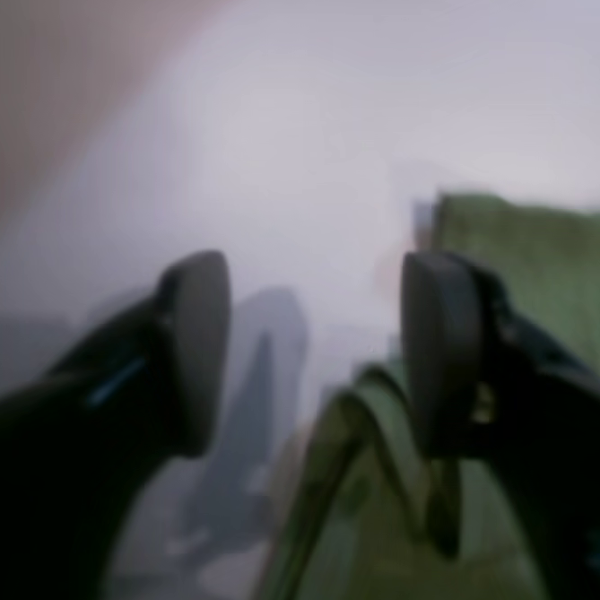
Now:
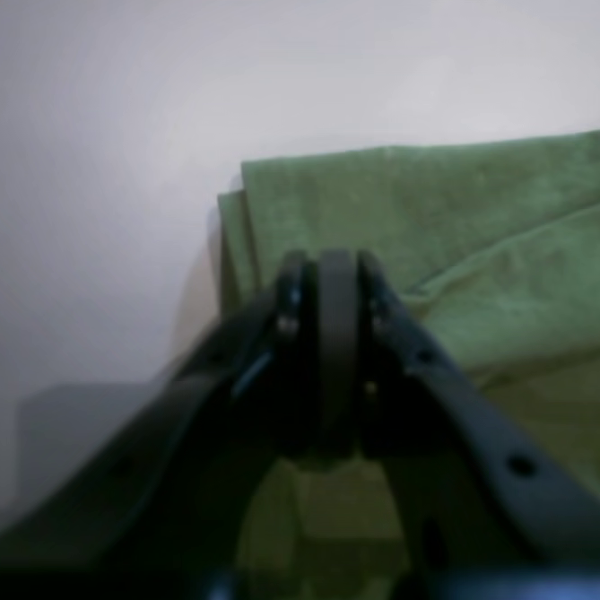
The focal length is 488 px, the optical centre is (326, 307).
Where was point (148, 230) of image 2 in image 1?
[324, 237]
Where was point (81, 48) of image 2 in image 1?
[305, 49]
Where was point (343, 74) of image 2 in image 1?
[541, 146]
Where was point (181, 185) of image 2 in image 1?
[367, 204]
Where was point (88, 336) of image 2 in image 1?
[238, 321]
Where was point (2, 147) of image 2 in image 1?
[203, 119]
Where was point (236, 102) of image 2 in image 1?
[437, 143]
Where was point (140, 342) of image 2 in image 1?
[286, 339]
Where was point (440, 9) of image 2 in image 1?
out of view
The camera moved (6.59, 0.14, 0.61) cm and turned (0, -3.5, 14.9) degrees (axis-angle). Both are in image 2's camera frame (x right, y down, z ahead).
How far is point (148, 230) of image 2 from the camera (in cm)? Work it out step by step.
Match in image 1: (324, 237)
Lens distortion: small
Without the rotation = (324, 237) rotated by (0, 3.5, -14.9) degrees = (336, 236)
Shift in x = 336 - 148 = 188 px
Pixels from centre = 336 - 326 = 10 px
Depth = (focal length * move right - pixels from centre * move ahead) / shift = (488 * 6.59 - 10 * 0.61) / 188 = (3215.92 - 6.1) / 188 = 3209.82 / 188 = 17.1 cm
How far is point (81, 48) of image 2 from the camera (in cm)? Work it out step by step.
Match in image 1: (305, 49)
Lens distortion: small
Without the rotation = (305, 49) rotated by (0, 3.5, -14.9) degrees = (269, 60)
Shift in x = 269 - 81 = 188 px
Pixels from centre = 269 - 326 = -57 px
Depth = (focal length * move right - pixels from centre * move ahead) / shift = (488 * 6.59 - (-57) * 0.61) / 188 = (3215.92 - (-34.77)) / 188 = 3250.69 / 188 = 17.3 cm
